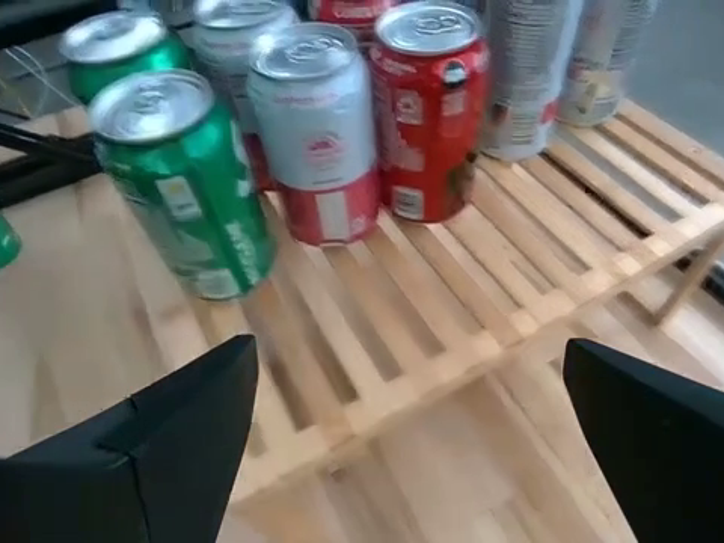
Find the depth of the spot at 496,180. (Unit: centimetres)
35.3 centimetres
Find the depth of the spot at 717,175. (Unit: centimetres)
33.5 centimetres
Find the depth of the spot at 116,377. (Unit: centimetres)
48.0 centimetres
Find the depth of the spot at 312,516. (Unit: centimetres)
38.7 centimetres
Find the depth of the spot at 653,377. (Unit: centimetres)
8.1 centimetres
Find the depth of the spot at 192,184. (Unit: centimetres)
23.5 centimetres
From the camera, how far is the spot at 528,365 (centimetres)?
44.6 centimetres
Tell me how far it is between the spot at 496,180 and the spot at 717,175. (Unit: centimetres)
15.4 centimetres
